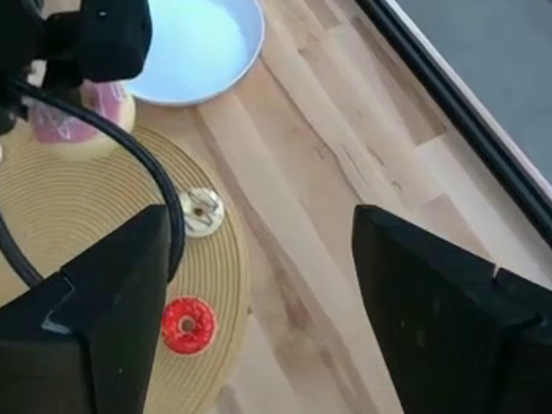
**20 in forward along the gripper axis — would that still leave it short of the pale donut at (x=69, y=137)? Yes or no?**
no

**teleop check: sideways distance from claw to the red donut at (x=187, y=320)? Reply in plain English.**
It's 1.6 in left.

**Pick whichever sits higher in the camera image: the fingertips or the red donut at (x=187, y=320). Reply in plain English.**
The fingertips are higher in the camera image.

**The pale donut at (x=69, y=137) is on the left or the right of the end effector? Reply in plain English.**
Confirmed: left.

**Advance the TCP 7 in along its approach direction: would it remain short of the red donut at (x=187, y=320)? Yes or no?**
yes

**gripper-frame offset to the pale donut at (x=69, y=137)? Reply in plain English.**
Go 4.8 in left, 2.8 in down and 10.1 in forward.

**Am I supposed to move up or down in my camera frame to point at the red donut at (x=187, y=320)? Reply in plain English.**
I'd say down.

